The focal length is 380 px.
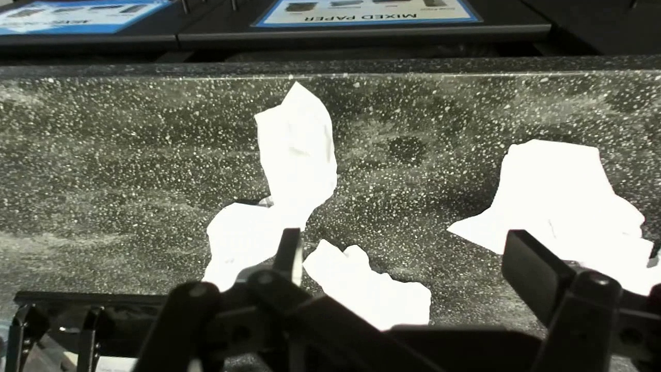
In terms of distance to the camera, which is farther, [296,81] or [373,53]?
[373,53]

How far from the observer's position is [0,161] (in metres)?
0.401

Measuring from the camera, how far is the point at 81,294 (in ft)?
1.757

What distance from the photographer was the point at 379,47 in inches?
18.50

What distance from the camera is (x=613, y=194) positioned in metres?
0.317

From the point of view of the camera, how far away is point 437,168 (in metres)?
0.354

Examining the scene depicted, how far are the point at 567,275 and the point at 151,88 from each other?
1.105 feet

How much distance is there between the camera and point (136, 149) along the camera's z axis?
0.374m

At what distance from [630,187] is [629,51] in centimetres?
12.6

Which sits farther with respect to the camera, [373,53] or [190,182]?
[373,53]

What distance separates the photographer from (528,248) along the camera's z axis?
0.132 metres

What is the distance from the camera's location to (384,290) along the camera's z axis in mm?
435

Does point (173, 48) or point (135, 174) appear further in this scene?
point (173, 48)

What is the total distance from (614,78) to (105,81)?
0.418 meters

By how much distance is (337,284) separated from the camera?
0.429 meters

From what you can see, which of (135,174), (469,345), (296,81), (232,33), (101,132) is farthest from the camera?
(232,33)

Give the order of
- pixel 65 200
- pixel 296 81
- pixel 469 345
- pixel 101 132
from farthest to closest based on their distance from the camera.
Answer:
1. pixel 65 200
2. pixel 101 132
3. pixel 296 81
4. pixel 469 345

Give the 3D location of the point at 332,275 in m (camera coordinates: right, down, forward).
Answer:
(0.000, 0.098, 0.425)

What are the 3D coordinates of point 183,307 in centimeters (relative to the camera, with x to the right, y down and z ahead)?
(-3.8, 3.0, 9.7)

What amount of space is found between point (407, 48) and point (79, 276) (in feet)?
1.725

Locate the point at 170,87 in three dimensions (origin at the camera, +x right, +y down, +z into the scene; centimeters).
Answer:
(-14.1, -8.8, 33.0)

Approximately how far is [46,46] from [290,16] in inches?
12.85

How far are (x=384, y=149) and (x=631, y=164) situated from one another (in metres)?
0.215
